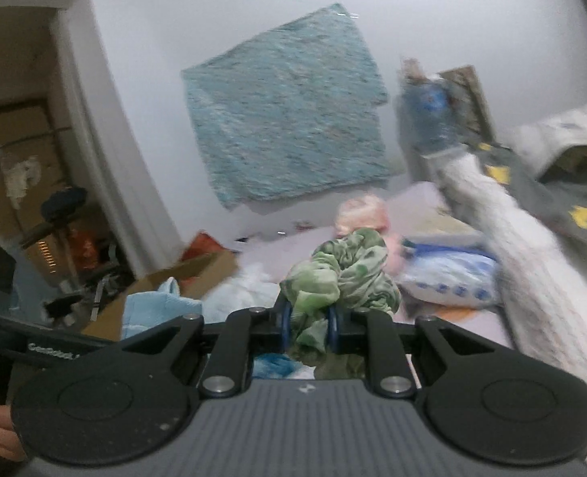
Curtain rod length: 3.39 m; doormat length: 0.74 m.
1. What's the range from the camera to the point at (393, 203)? In cm, please.
73.1
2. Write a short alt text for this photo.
A black gripper holds a crumpled patterned cloth in a cluttered room with a pale wall.
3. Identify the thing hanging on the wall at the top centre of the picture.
It is a teal-blue piece of cloth.
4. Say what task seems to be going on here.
A gripper seems to be picking up or moving a crumpled piece of green and white patterned fabric.
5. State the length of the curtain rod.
The curtain rod is 3.39 m long.
6. What depth does the camera see the spot at (545, 270) at? In cm, please.
23.5
